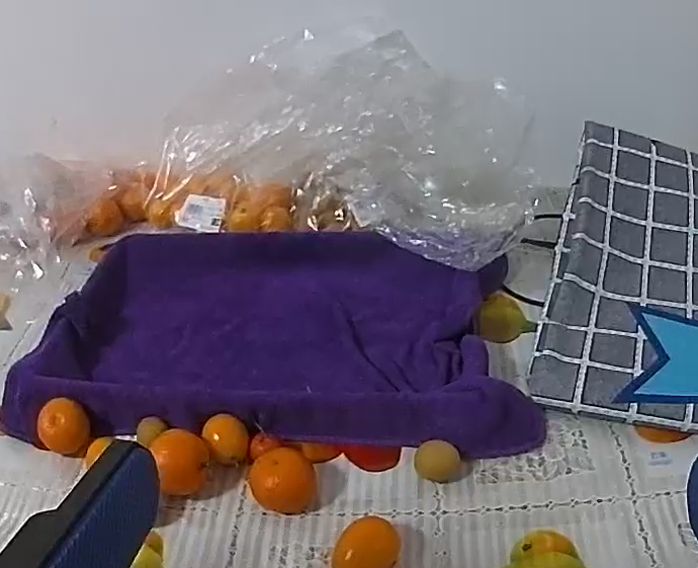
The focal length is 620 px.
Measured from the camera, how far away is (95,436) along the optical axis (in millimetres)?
429

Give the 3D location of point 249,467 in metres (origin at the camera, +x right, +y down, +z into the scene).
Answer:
(-0.068, 0.121, 0.401)

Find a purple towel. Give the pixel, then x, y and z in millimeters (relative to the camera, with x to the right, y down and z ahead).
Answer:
(270, 330), at (-64, 38, 507)

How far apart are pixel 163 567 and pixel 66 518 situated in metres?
0.289

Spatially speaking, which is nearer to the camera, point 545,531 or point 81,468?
point 545,531

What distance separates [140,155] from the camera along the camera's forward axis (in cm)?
74.0

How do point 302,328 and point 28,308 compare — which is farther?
point 28,308

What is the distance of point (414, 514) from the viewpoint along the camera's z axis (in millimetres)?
357

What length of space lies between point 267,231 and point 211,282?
7.0 centimetres

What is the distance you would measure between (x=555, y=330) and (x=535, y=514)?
15.6cm

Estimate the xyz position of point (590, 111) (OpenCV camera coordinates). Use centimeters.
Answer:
(27.6, -20.0, 66.3)

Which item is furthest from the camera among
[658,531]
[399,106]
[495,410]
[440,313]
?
[399,106]

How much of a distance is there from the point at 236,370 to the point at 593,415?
26.4 centimetres

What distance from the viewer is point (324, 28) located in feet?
2.106

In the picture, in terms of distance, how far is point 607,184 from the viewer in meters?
0.533

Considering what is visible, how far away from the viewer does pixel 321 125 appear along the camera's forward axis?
636mm

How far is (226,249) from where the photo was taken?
1.885 ft

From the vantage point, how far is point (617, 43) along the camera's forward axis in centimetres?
61.4
